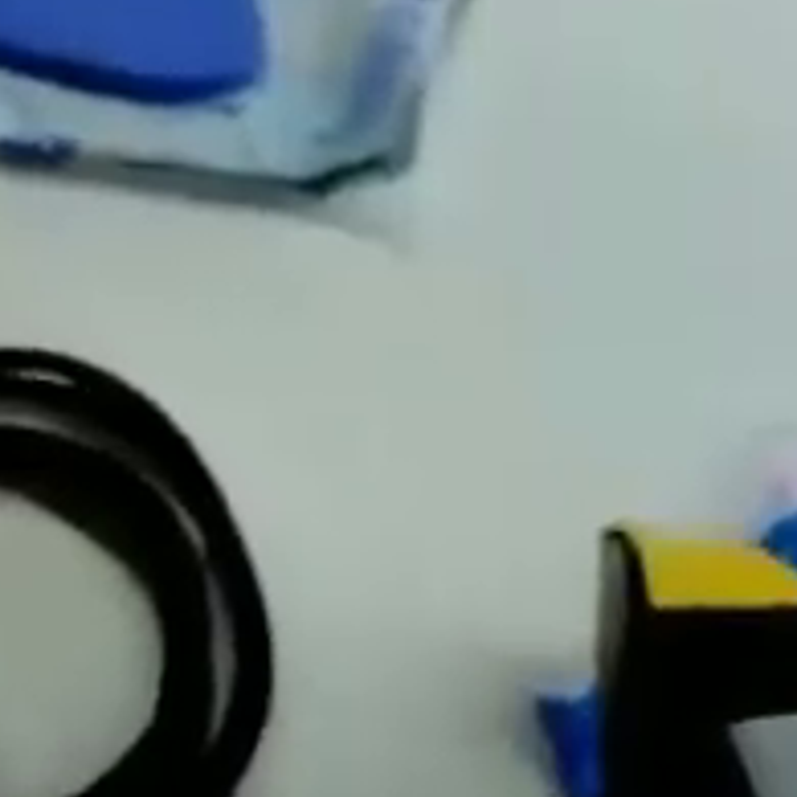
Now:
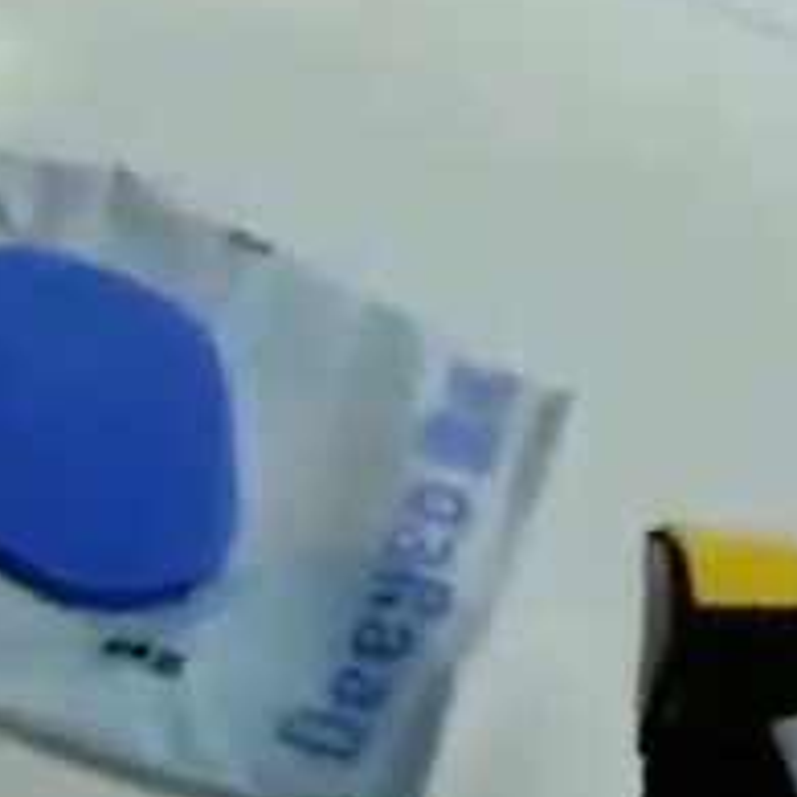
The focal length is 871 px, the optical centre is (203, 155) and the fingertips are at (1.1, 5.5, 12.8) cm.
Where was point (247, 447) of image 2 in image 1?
[267, 7]
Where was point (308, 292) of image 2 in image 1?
out of view
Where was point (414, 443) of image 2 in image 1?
out of view
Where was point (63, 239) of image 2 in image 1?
out of view
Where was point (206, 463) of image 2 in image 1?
[241, 12]
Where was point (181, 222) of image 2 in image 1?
out of view
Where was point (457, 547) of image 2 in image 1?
[416, 35]
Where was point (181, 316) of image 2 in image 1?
out of view
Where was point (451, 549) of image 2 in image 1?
[410, 34]
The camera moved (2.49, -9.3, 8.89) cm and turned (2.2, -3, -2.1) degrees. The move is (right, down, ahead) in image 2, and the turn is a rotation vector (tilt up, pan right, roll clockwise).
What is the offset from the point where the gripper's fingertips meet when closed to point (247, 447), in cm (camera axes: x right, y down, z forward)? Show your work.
In image 1: (267, 7)
Lens distortion: small
With the camera's turn undone = (267, 7) rotated by (-2.2, 3, 2.1) degrees = (317, 44)
Disparity in y = 44 - 447 = -403 px
Pixels from centre = 44 - 155 = -111 px
Depth = (focal length * move down - pixels from centre * move ahead) / disparity = (871 * (-9.3) - (-111) * 8.89) / (-403) = (-8100.3 - (-986.79)) / (-403) = -7113.51 / (-403) = 17.7 cm
Right of the camera: about 0.9 cm
Down from the camera: about 6.2 cm
Offset = (right, down, depth) - fingertips = (0.9, 6.2, 17.7) - (1.1, 5.5, 12.8) = (-0.2, 0.7, 4.9) cm
Would the fingertips close on that exact spot? no
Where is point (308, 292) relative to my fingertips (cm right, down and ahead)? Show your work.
In image 1: out of view, so can't triangulate
Depth by eye: about 19.7 cm
Right of the camera = (x - centre x) * depth / focal length = (308 - 203) * 19.7 / 871 = 2.4 cm
Down from the camera = (y - centre y) * depth / focal length = (292 - 155) * 19.7 / 871 = 3.1 cm
Offset = (right, down, depth) - fingertips = (2.4, 3.1, 19.7) - (1.1, 5.5, 12.8) = (1.3, -2.4, 6.9) cm
Would the fingertips close on that exact spot? no
